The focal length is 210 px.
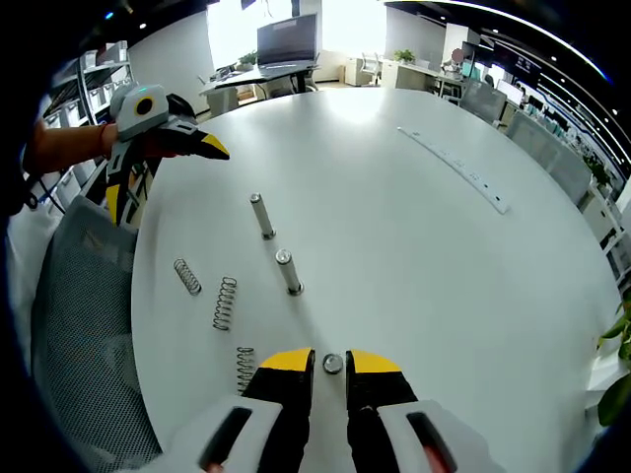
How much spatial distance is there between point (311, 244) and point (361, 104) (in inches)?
20.68

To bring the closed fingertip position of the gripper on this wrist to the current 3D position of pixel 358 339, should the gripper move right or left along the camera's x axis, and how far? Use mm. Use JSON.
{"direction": "right", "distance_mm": 25}

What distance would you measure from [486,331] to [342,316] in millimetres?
159

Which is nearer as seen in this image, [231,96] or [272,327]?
[272,327]

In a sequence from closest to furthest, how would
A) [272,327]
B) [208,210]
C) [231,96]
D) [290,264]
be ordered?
[290,264] < [272,327] < [208,210] < [231,96]

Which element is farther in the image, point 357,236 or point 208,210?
point 208,210

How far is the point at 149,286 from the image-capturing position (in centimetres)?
19.5

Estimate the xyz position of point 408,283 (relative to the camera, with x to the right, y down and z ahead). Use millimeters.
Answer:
(84, 33, 198)

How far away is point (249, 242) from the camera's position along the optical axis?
0.229 meters

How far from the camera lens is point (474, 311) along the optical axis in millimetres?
175

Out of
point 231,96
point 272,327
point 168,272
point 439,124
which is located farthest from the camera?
point 231,96

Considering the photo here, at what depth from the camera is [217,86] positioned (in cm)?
56.1

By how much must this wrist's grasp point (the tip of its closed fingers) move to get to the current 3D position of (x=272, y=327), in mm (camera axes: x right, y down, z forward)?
(-52, 8, 51)

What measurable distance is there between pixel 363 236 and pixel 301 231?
70 mm

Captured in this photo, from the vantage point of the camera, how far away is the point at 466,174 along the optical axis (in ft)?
1.021

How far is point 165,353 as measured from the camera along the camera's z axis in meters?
0.153

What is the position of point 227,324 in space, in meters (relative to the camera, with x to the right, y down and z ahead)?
(-0.094, 0.071, 0.176)

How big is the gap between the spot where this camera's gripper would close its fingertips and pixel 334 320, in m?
0.054

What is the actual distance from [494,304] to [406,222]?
5.93 inches

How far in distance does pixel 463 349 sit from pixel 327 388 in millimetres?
134

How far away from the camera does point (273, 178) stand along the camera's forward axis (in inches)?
11.61

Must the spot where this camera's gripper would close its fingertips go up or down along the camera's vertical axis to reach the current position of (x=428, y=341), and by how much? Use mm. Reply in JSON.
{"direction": "down", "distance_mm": 22}

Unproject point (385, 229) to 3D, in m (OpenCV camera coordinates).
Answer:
(0.070, -0.025, 0.237)

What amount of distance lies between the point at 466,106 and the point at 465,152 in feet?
6.861

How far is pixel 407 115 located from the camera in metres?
0.469

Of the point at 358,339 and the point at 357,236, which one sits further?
the point at 357,236

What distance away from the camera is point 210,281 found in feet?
0.661
